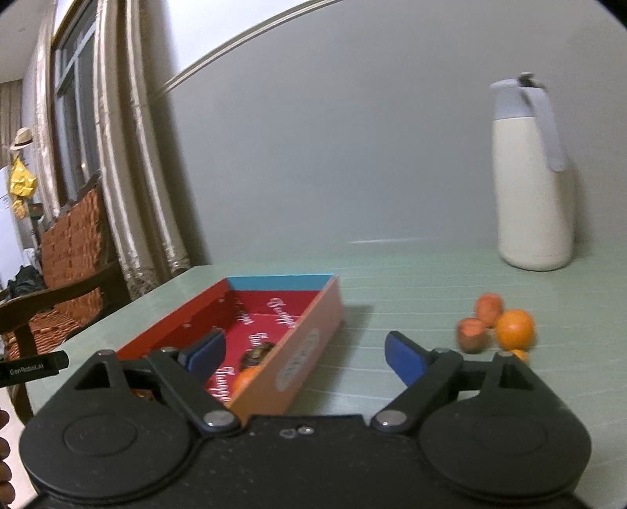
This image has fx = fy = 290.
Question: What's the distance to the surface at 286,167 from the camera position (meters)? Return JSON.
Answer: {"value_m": 0.59}

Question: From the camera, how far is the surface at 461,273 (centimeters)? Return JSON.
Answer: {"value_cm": 38}

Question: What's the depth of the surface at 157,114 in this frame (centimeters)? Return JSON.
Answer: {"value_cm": 71}

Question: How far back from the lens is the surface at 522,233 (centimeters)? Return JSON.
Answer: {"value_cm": 31}

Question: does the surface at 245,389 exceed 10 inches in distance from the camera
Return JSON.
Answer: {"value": false}

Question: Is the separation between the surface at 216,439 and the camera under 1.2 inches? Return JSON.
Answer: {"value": false}

